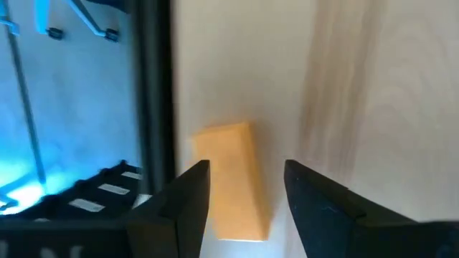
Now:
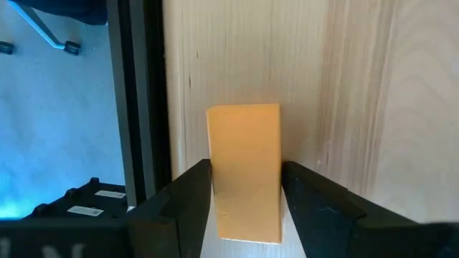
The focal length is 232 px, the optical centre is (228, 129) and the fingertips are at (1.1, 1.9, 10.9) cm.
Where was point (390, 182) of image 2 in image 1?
[364, 172]
